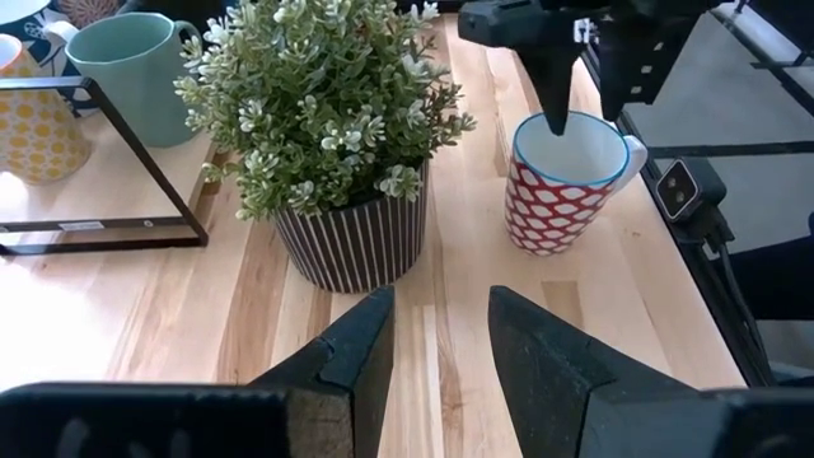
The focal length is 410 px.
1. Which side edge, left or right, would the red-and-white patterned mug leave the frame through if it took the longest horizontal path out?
left
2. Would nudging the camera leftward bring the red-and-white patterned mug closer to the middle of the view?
no
